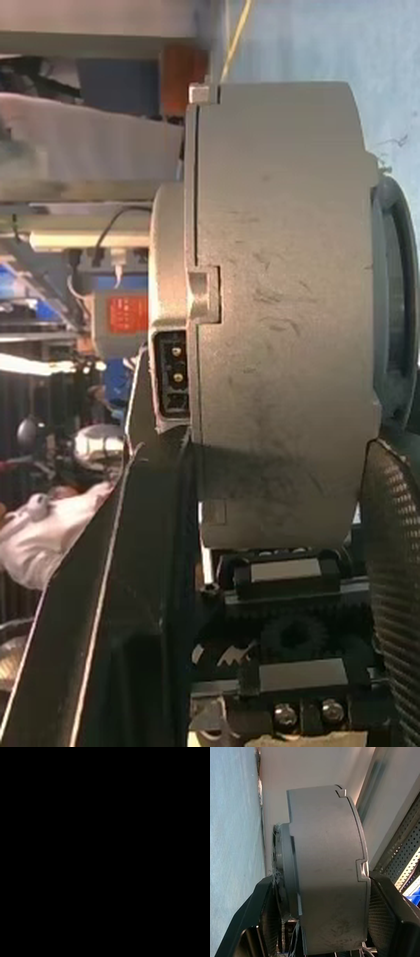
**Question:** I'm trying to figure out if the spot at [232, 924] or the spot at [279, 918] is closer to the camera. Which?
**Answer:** The spot at [232, 924]

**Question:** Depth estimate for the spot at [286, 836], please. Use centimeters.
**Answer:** Roughly 7.5 cm

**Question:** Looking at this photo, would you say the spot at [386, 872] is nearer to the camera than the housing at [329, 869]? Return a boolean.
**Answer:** False

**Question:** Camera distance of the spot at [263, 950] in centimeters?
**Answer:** Roughly 6.5 cm

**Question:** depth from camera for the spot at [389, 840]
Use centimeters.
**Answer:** Roughly 85.0 cm

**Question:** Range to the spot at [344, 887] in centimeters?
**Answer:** Roughly 7.1 cm

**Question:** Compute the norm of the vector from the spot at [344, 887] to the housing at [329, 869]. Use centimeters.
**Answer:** Roughly 1.0 cm

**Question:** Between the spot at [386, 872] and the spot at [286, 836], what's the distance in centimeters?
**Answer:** Roughly 93.3 cm

